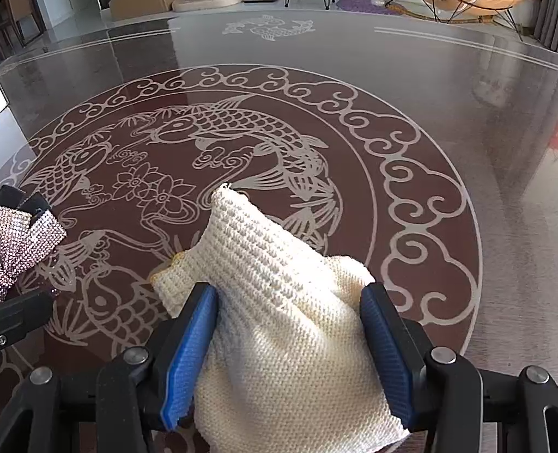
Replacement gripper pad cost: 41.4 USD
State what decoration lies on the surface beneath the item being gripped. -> A design of fish, flowers and scrolls is on the tabletop under the cloth.
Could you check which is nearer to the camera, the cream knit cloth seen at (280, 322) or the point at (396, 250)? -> cream knit cloth seen at (280, 322)
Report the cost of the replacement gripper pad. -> 41.4 USD
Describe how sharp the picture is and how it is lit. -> The picture is fairly clear and evenly lit, with soft reflections on the shiny surface.
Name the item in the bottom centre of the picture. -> a cream-coloured cloth
